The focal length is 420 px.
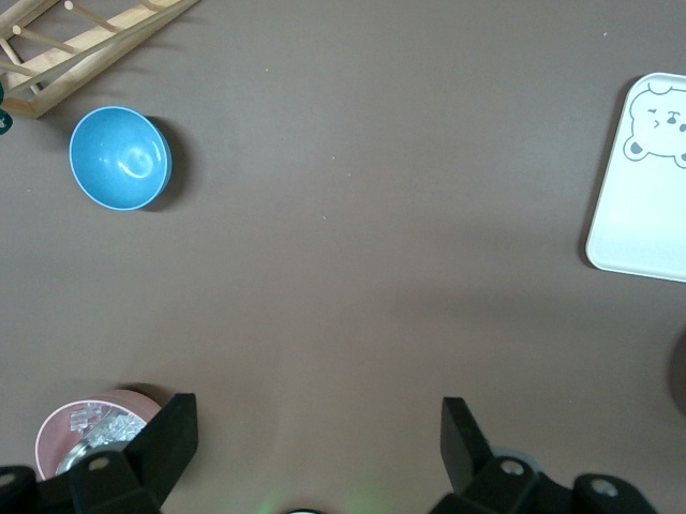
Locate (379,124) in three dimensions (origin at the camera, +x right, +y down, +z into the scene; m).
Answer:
(0.047, -0.190, 0.576)

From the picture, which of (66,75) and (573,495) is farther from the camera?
(66,75)

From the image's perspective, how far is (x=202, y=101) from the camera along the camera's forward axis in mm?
581

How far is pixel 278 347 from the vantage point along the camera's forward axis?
2.125ft

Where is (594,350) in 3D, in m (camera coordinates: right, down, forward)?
(0.377, 0.135, 0.626)

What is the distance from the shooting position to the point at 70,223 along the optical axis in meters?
0.624

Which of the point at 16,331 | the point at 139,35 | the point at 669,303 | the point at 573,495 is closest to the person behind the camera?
the point at 573,495

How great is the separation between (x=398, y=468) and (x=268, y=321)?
32.4cm

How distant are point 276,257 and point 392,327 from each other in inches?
8.08

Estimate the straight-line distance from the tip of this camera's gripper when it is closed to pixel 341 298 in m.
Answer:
0.464

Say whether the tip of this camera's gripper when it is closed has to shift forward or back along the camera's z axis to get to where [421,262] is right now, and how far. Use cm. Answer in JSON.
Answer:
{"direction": "forward", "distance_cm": 44.7}

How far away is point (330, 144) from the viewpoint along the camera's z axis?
0.584 meters

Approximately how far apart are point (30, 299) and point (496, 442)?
2.547 ft

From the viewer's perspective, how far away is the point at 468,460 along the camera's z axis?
116mm

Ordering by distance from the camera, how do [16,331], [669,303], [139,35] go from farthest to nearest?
[16,331], [669,303], [139,35]

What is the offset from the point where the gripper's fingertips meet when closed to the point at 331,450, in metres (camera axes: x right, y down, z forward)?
(-0.014, 0.247, 0.515)

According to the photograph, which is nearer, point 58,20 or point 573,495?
point 573,495

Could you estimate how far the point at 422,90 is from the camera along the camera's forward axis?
0.565 meters

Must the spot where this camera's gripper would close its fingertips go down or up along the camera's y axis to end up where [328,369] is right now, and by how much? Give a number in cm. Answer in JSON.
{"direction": "down", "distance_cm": 10.8}

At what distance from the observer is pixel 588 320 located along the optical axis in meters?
0.617

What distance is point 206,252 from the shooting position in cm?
62.3

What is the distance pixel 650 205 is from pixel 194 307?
681 mm

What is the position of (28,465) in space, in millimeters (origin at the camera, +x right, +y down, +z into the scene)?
(-548, 351, 711)

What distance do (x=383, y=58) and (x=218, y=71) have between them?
0.228 metres

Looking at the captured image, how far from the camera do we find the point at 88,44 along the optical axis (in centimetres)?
52.2

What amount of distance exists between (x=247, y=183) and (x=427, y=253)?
0.280m

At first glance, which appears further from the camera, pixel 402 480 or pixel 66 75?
pixel 402 480
